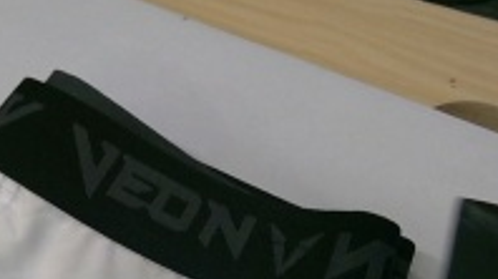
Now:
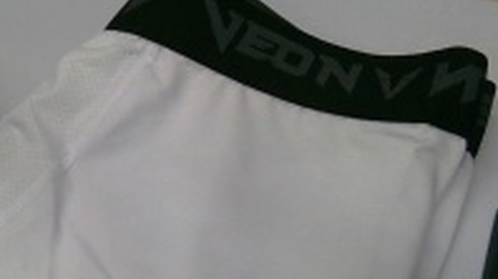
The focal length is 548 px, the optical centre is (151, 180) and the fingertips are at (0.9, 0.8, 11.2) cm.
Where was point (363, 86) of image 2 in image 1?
[253, 251]
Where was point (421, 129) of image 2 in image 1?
out of view
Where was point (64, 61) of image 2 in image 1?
out of view
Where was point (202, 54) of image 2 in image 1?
[66, 198]
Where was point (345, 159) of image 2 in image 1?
out of view
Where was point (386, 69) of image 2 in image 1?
[282, 227]
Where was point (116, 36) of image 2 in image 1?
out of view
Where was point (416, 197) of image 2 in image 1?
out of view
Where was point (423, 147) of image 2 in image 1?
out of view
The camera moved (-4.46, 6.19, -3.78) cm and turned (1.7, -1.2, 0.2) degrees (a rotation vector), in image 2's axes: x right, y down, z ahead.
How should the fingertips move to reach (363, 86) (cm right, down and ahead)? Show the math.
Match in image 1: (253, 251)
Lens distortion: small
Without the rotation = (253, 251) rotated by (-1.7, 1.2, -0.2) degrees = (266, 268)
Disparity in y = 268 − 86 = 182 px
Pixels from centre = 268 − 180 = 88 px
Depth = (focal length × move down − pixels from centre × move ahead) ÷ disparity = (548 × 6.19 − 88 × (-3.78)) ÷ 182 = (3392.12 − (-332.64)) ÷ 182 = 3724.76 ÷ 182 = 20.5 cm
Right of the camera = (x − centre x) × depth ÷ focal length = (363 − 151) × 20.5 ÷ 548 = 7.9 cm
Down from the camera = (y − centre y) × depth ÷ focal length = (86 − 180) × 20.5 ÷ 548 = -3.5 cm
Offset = (right, down, depth) − fingertips = (7.9, -3.5, 20.5) − (0.9, 0.8, 11.2) = (7.0, -4.3, 9.3) cm
Between the fingers? no
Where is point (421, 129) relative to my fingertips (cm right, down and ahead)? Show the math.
Match in image 1: out of view, so can't triangulate
Estimated depth ≈ 18.5 cm
Right of the camera = (x − centre x) × depth ÷ focal length = (421 − 151) × 18.5 ÷ 548 = 9.1 cm
Down from the camera = (y − centre y) × depth ÷ focal length = (129 − 180) × 18.5 ÷ 548 = -1.7 cm
Offset = (right, down, depth) − fingertips = (9.1, -1.7, 18.5) − (0.9, 0.8, 11.2) = (8.2, -2.5, 7.3) cm
Between the fingers? no
